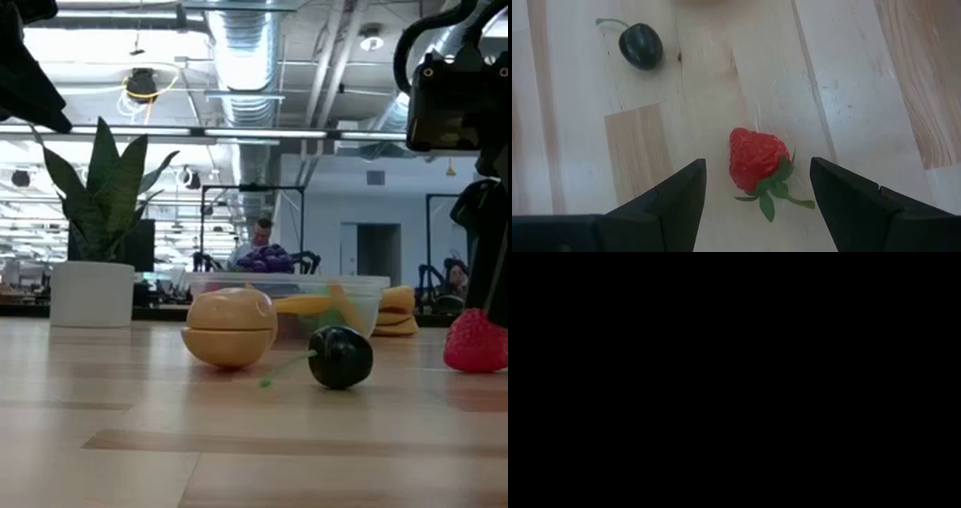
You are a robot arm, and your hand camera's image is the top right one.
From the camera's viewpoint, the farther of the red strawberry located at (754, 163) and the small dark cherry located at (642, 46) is the small dark cherry.
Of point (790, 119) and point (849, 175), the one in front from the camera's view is point (849, 175).
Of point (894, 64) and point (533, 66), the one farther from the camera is point (533, 66).
